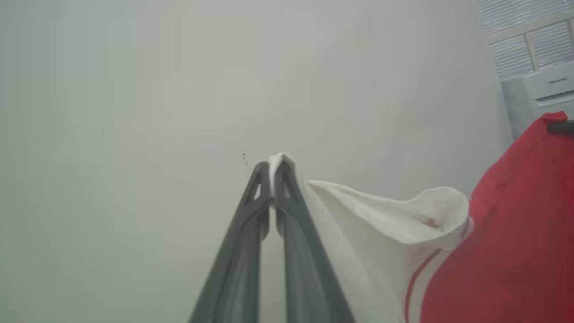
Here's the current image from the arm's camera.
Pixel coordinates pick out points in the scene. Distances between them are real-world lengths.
Measured point to point, the spot at (290, 44) and the spot at (341, 109) are 25 cm apart.
Measured point to point, the spot at (240, 23) and the spot at (391, 7) are 46 cm apart.
Measured point to point, the spot at (66, 52) and the spot at (128, 164) are 30 cm apart.
The distance between the camera and the spot at (432, 25) comes out to 71 cm.
The picture puts the spot at (290, 44) at a depth of 66 cm.
In the depth comparison of the spot at (128, 164) and the spot at (391, 7), the closer one is the spot at (128, 164).
The camera sees the spot at (341, 109) at a depth of 71 cm.
The distance between the lens and the spot at (66, 52) is 49 cm.
